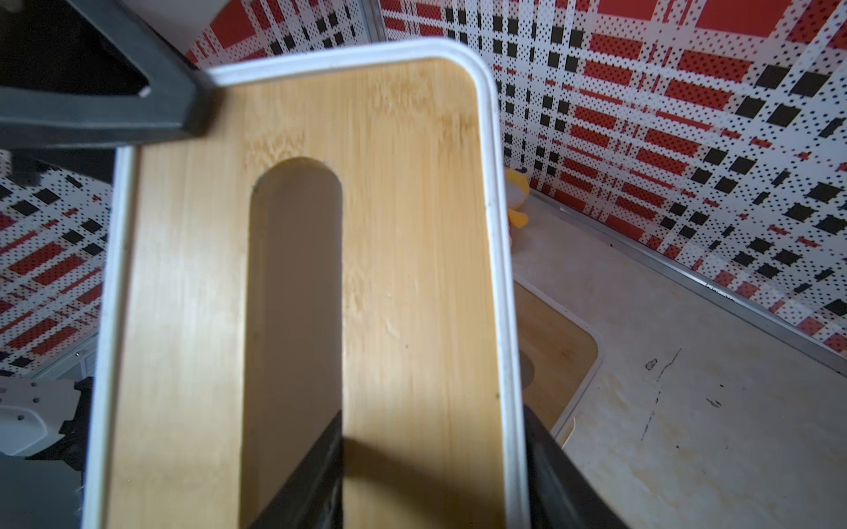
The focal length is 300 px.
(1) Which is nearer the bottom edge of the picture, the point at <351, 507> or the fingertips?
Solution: the point at <351, 507>
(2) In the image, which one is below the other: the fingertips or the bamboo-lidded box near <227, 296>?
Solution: the fingertips
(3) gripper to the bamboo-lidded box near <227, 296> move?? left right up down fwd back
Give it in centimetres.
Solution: left by 6.1, then up by 3.9, then forward by 1.2
